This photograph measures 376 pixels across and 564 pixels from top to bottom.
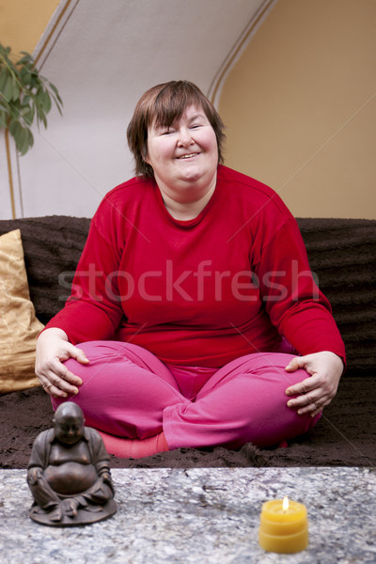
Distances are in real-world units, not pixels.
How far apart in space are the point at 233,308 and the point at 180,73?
2.02 m

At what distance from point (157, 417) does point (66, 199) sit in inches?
73.8

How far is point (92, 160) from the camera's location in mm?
3078

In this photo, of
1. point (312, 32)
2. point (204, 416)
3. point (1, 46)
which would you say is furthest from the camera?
point (312, 32)

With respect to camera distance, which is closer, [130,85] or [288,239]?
[288,239]

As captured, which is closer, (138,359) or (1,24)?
(138,359)

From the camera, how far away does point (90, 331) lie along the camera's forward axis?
4.79 ft

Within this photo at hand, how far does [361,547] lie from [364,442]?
1.92ft

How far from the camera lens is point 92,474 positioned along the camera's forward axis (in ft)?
2.86

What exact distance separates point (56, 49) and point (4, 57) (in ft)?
0.73

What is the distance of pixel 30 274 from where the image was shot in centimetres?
188

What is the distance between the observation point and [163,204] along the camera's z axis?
150 centimetres

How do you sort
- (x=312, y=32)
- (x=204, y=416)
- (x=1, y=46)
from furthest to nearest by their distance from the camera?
(x=312, y=32), (x=1, y=46), (x=204, y=416)

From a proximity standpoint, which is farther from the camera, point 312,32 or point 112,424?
point 312,32

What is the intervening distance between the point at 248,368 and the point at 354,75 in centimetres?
199

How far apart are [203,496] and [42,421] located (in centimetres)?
67

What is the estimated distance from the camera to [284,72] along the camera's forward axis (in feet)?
10.2

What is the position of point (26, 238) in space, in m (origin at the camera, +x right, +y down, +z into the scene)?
(-0.47, -0.13, 1.88)

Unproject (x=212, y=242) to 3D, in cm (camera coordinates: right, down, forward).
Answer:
(6, -9, 144)

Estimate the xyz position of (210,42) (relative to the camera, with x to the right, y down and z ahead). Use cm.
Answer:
(10, -112, 306)

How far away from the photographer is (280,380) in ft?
4.18

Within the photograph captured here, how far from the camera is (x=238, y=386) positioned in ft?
4.21

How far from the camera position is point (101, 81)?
2.91 metres
